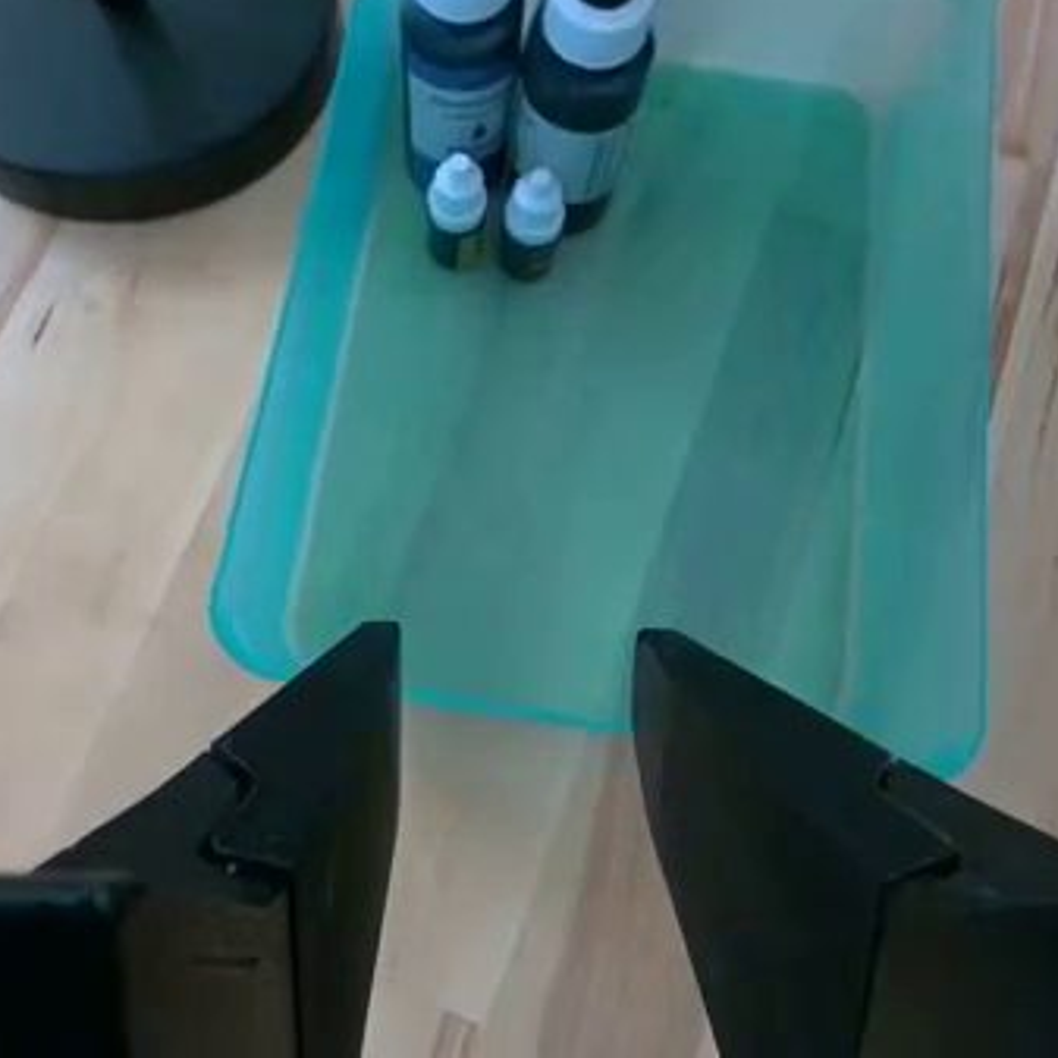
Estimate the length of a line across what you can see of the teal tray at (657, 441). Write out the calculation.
Real size ≈ 22.9 cm
Opposite edges: (294, 270), (986, 355)
Size in the image = √((986 − 294)² + (355 − 270)²) = 697 px
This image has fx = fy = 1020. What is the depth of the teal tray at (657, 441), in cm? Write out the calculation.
Depth = focal length × real size / size in the image = 1020 × 22.9 / 697 = 33.5 cm
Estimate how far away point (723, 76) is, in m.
0.364
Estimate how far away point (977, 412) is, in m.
0.326
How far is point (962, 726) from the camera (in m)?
0.300
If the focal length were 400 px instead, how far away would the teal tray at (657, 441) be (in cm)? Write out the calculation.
Depth = focal length × real size / size in the image = 400 × 22.9 / 697 = 13.1 cm
